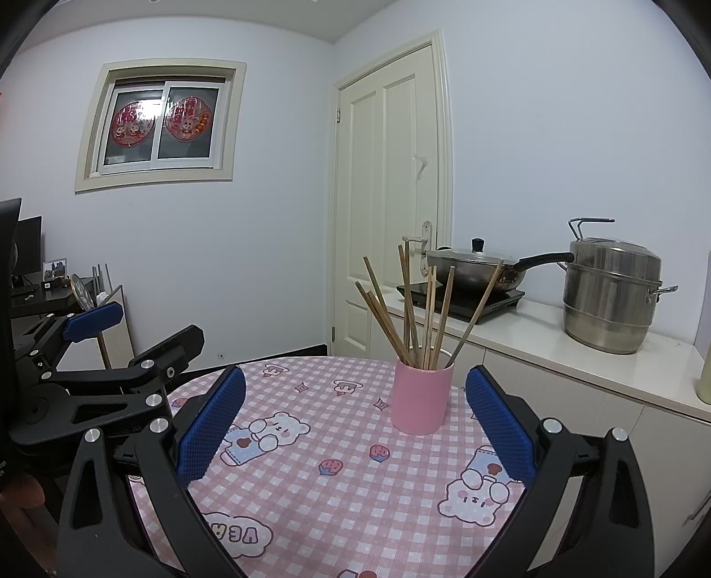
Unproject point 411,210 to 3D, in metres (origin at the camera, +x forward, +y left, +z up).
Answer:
(1.266, -0.265, 0.373)

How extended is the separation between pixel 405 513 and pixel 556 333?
1.795ft

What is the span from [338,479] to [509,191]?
40.09 inches

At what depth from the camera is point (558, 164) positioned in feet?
2.258

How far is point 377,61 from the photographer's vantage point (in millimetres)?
1256

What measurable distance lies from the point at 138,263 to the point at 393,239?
4.681ft

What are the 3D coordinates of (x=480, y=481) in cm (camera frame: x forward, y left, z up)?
(24.3, -14.6, -22.5)

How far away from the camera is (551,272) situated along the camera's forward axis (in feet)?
2.558

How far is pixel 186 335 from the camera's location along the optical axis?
12.7 cm

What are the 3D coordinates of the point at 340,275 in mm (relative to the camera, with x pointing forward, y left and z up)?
(1807, 98, 85)

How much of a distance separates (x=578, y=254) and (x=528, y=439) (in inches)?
25.02

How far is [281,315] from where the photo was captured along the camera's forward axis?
5.887ft

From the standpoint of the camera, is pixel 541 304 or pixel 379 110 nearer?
pixel 541 304

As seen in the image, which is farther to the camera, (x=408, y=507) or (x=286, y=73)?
(x=286, y=73)

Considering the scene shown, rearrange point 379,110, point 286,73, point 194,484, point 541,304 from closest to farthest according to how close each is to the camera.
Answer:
point 194,484 → point 541,304 → point 379,110 → point 286,73

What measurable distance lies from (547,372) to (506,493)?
280 mm

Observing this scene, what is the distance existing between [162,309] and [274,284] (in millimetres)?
735

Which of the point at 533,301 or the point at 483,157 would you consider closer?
the point at 533,301

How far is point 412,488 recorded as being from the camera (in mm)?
246

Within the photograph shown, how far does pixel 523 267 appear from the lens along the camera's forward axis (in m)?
0.577

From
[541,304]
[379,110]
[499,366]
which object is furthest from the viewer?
[379,110]

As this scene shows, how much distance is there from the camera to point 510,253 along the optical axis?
90.0cm

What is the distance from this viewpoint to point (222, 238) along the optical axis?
4.883 feet
